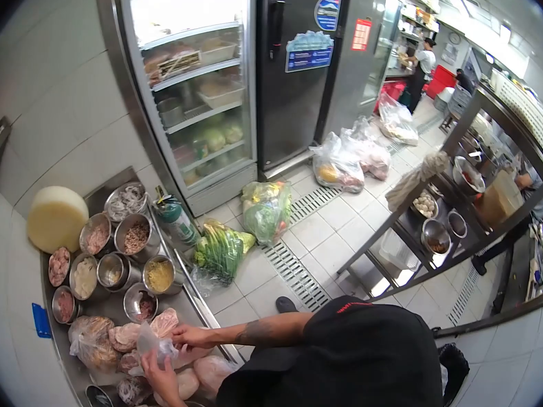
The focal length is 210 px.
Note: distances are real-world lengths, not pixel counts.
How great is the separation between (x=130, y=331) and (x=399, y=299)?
180.5 centimetres

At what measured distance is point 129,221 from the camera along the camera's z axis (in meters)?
0.738

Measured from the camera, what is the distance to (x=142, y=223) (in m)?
0.756

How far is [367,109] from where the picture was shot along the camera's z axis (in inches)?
91.77

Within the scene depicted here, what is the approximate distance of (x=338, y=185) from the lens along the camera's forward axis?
1953 millimetres

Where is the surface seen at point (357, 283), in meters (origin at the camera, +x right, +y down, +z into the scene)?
(0.615, 0.569, 1.360)

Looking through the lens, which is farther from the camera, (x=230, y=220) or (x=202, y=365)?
(x=230, y=220)

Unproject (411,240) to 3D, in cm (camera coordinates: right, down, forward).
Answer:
(61.7, 16.0, 78.2)

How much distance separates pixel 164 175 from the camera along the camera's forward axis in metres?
1.035

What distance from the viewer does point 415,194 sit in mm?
659

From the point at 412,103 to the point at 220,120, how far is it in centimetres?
364.2

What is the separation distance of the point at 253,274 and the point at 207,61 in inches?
57.13

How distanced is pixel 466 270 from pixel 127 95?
2.904 meters

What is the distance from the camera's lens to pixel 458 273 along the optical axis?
1389mm

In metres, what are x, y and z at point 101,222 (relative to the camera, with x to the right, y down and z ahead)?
(-0.810, 0.083, 0.773)

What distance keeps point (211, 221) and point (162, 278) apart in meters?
0.912

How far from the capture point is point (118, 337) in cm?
46.1

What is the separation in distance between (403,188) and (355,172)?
4.551 feet

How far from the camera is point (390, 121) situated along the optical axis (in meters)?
2.509
